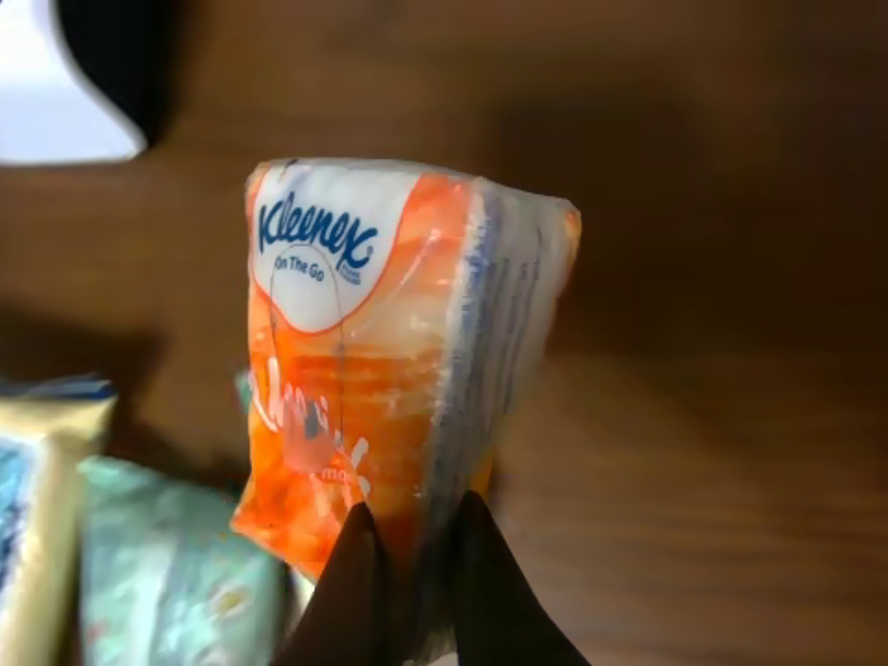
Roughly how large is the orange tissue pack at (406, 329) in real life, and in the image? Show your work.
Physical size ≈ 5.4 cm
Edges: (393, 555), (416, 165)
Size in the image = √((416 − 393)² + (555 − 165)²) = 391 px
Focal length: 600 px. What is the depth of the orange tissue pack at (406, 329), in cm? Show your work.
Distance = focal length × physical size / size in the image = 600 × 5.4 / 391 = 8.3 cm
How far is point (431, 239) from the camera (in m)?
0.077
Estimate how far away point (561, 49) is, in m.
0.198
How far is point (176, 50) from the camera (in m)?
0.239
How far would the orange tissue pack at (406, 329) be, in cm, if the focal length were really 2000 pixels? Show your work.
Distance = focal length × physical size / size in the image = 2000 × 5.4 / 391 = 27.6 cm
